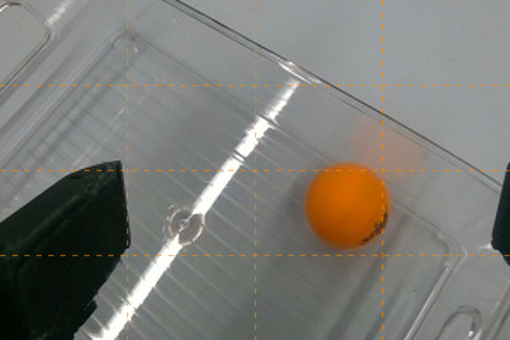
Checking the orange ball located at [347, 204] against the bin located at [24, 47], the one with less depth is the orange ball.
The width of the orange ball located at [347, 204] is 0.04 m.
